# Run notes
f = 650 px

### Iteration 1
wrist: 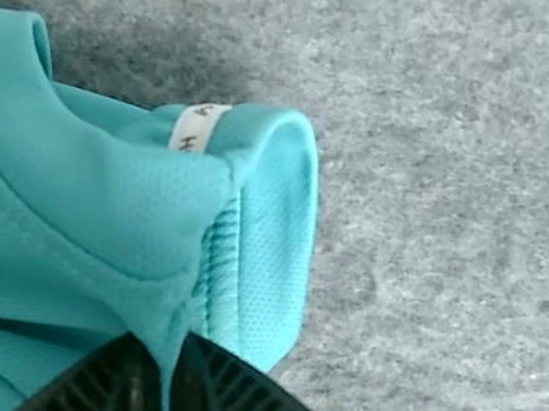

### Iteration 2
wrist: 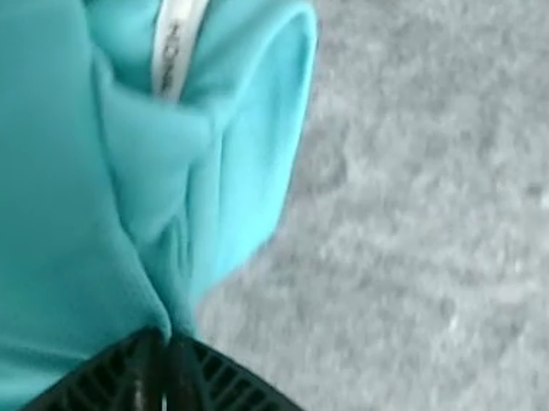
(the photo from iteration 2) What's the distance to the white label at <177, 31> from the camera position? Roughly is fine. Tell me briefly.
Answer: Around 5 inches.
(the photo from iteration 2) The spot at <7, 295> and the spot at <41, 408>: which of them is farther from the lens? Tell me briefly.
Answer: The spot at <7, 295>, I'd say.
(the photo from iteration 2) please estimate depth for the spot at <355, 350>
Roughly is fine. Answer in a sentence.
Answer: The depth is 6 inches.
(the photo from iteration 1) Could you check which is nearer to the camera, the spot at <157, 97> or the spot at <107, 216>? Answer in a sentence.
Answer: The spot at <107, 216> is closest.
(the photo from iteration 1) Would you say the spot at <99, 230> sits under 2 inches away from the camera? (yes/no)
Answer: No
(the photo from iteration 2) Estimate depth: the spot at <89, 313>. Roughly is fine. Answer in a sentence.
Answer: Its depth is about 5 inches.
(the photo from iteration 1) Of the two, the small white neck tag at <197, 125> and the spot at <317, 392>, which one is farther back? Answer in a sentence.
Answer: The spot at <317, 392> is deeper.
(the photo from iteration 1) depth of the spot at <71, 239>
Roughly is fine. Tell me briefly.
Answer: Roughly 5 inches.
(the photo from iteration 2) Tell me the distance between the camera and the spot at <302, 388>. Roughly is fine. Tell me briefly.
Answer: Maybe 6 inches.
